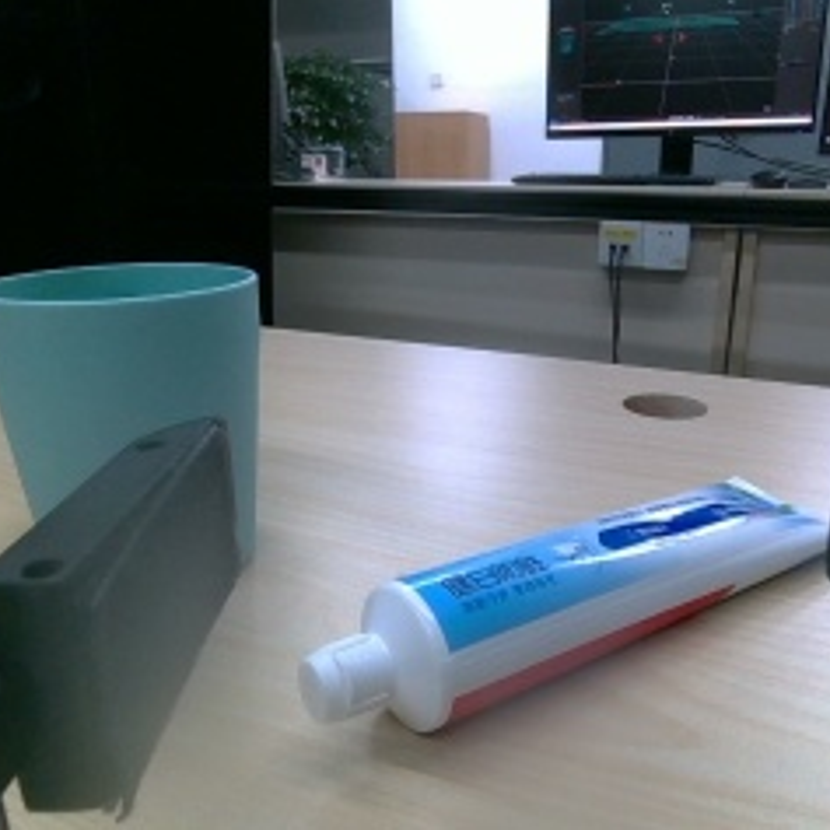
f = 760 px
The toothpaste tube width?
0.035 m
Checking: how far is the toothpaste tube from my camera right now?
0.201 m
